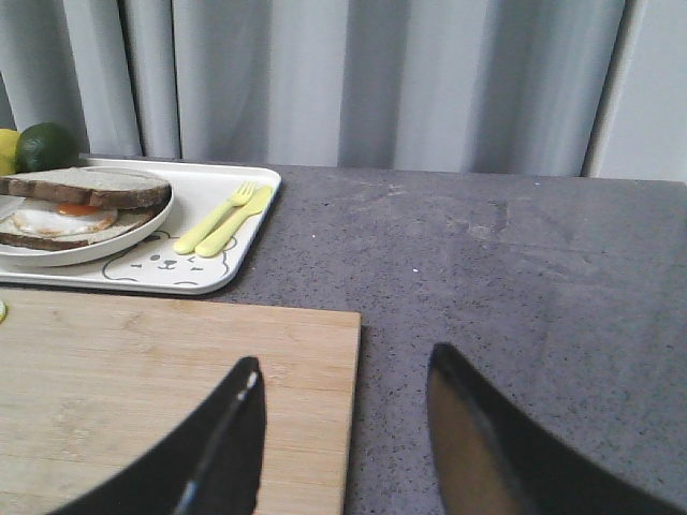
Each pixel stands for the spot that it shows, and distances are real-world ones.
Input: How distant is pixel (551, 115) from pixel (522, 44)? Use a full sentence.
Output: Pixel (551, 115) lies at a distance from pixel (522, 44) of about 99 mm.
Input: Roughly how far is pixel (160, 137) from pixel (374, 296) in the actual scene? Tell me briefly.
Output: Straight-line distance, pixel (160, 137) to pixel (374, 296): 435 mm.
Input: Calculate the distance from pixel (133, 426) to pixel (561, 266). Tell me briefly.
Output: Pixel (133, 426) and pixel (561, 266) sit about 397 mm from each other.
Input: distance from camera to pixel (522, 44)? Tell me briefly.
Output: The picture puts pixel (522, 44) at a depth of 651 mm.
